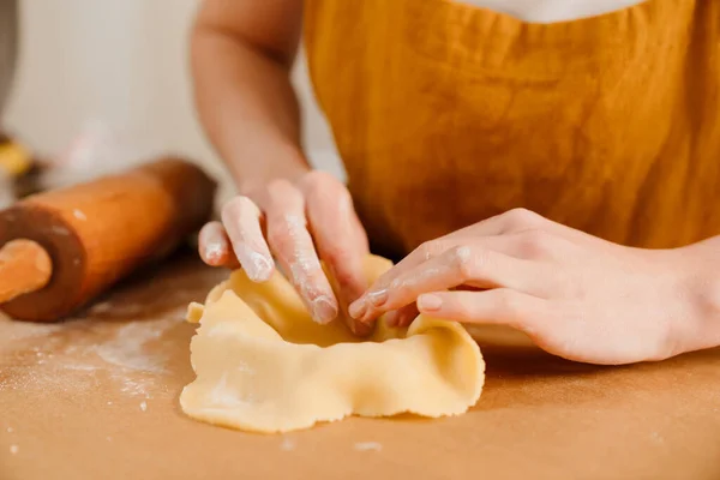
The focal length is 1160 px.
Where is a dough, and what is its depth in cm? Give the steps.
Location: (319, 363)
Edges: (192, 353), (483, 375)
Span in pixels = √((483 − 192)² + (375 − 353)²) = 292 px
True span ≈ 14.5 cm
Depth = focal length × true span / span in pixels = 1160 × 14.5 / 292 = 57.6 cm
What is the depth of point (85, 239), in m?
0.711
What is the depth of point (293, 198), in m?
0.695
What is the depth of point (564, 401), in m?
0.581
